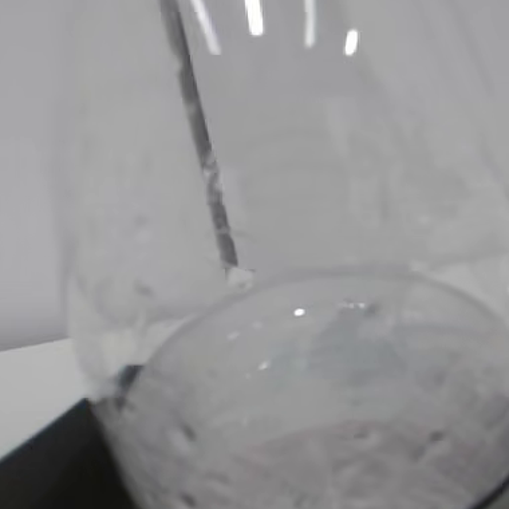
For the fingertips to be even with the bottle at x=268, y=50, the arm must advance 23.1 centimetres.
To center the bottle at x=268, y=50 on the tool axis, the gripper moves 3.5 centimetres left and 4.1 centimetres up.
